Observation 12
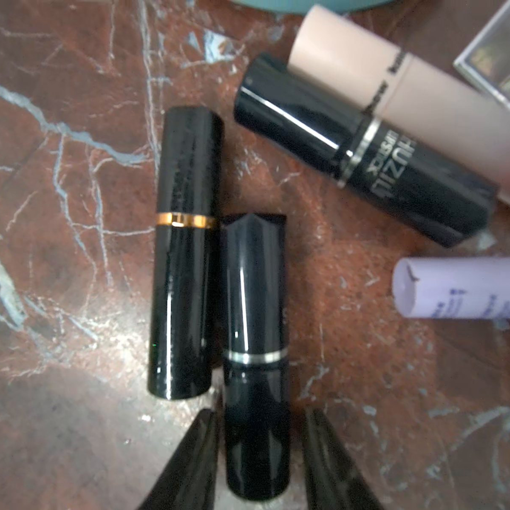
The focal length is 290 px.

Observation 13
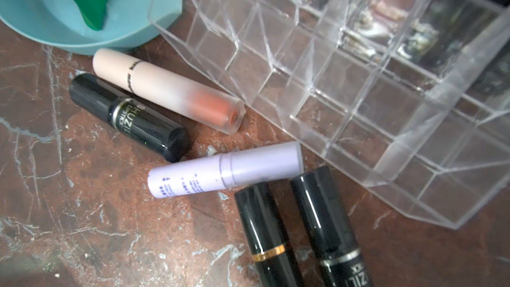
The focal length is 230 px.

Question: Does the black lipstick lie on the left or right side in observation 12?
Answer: Right.

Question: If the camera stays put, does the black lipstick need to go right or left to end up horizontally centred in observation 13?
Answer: Right.

